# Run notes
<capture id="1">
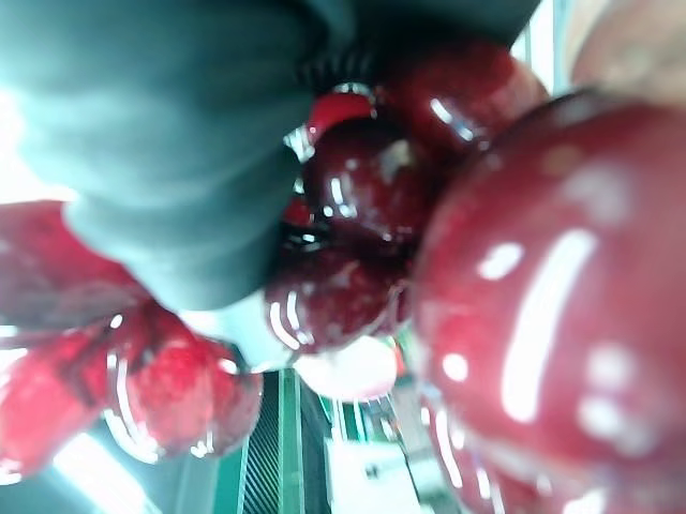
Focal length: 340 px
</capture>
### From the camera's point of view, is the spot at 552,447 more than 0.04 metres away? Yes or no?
Yes

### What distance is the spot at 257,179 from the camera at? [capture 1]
~0.06 metres

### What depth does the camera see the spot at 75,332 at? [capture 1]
~0.09 metres

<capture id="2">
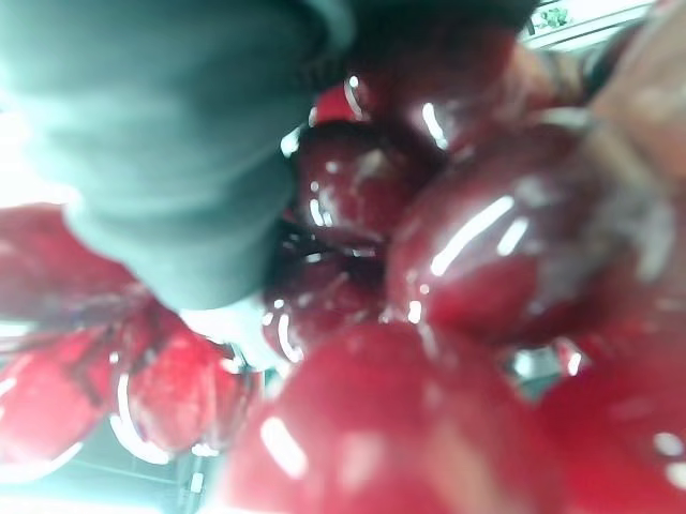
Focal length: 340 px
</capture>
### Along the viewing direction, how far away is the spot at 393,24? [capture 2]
~0.06 metres

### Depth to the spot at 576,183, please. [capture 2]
~0.05 metres

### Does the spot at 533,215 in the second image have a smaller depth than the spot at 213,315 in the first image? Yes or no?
Yes

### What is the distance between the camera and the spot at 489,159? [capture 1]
~0.06 metres

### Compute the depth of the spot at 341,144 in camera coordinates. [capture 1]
~0.07 metres

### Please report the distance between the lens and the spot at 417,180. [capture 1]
~0.06 metres

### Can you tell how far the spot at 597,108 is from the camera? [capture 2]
~0.06 metres

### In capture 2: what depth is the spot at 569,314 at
~0.06 metres

